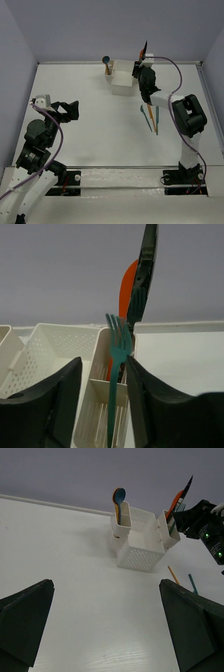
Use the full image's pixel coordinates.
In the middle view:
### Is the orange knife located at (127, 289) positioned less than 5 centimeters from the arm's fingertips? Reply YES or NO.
NO

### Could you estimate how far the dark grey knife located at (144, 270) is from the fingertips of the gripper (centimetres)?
about 9.3 centimeters

